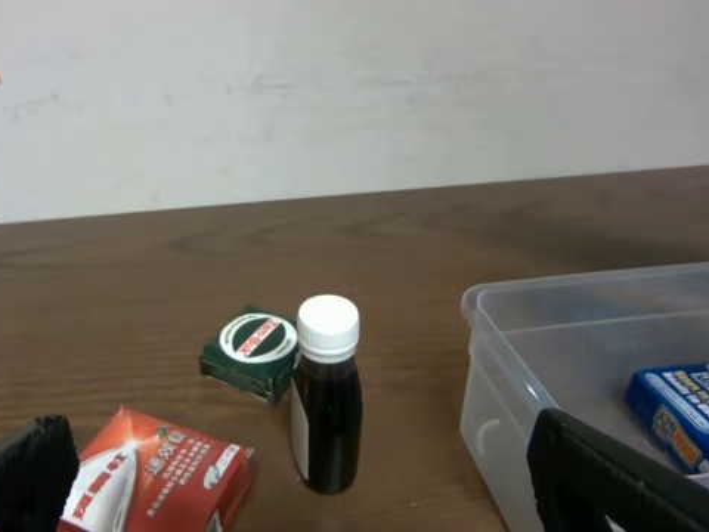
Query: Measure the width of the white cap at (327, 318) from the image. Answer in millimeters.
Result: 28 millimeters wide.
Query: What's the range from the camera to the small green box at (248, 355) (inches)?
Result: I'd say 13.2 inches.
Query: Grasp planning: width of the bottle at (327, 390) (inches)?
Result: Looks like 1.4 inches.
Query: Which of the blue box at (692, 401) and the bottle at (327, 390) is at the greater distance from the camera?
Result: The blue box, by depth.
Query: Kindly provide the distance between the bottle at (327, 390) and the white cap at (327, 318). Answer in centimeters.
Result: They're about 3.8 centimeters apart.
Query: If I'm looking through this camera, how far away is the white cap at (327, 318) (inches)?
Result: Somewhere near 8.9 inches.
